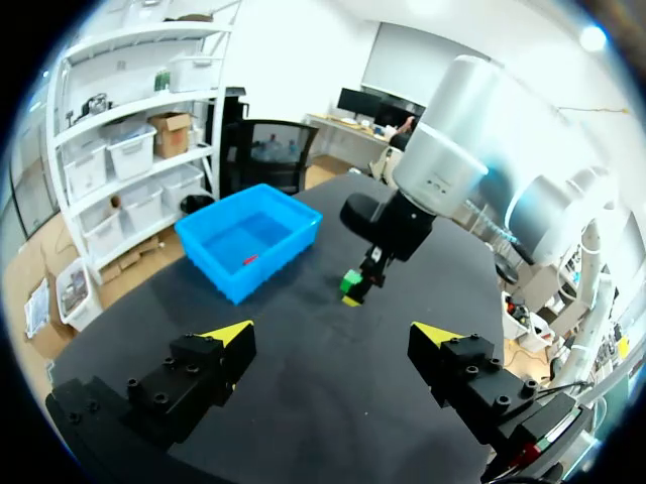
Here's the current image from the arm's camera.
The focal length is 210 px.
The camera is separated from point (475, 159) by 0.167 m.
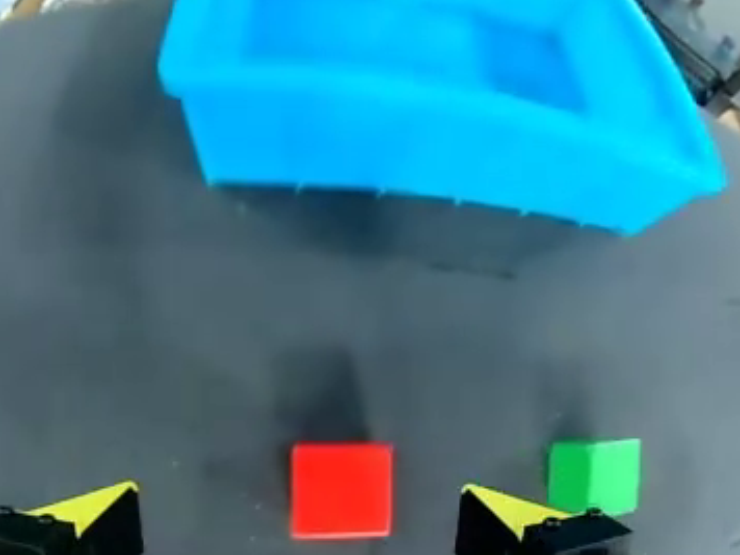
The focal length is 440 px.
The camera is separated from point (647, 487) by 0.170 m.
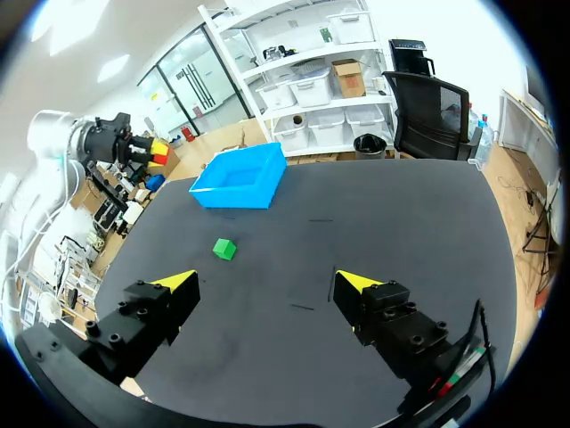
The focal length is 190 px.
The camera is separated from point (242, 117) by 3.450 m.
